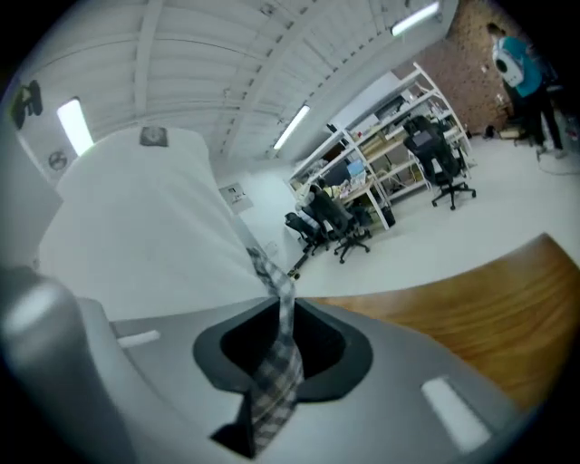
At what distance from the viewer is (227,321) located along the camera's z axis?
0.066 metres

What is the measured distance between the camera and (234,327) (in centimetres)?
6.2

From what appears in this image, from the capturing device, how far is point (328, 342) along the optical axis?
0.211 feet

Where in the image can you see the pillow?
(153, 227)

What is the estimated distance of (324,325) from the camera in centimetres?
6.5

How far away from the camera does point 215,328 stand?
6.1 cm
